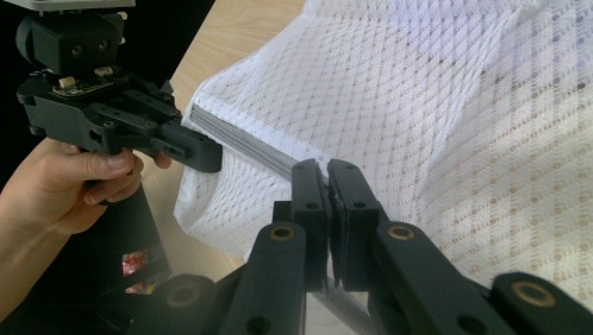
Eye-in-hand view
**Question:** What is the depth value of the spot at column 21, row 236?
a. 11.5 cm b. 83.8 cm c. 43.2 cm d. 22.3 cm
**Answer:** d

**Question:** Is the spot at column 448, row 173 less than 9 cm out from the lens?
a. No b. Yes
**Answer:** a

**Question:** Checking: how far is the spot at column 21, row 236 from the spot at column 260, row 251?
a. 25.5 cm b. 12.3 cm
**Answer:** a

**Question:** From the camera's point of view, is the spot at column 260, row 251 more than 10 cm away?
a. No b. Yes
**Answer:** a

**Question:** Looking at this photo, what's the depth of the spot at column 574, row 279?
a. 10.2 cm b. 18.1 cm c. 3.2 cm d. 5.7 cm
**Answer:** a

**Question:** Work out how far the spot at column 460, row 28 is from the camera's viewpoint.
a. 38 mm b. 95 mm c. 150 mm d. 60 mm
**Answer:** c

